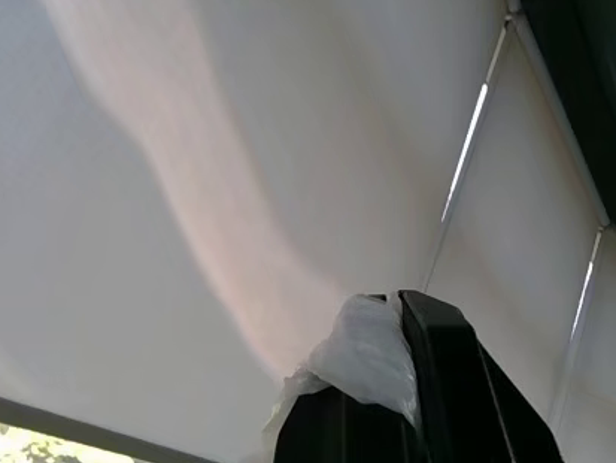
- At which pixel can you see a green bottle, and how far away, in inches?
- No green bottle in view, so I can't say.
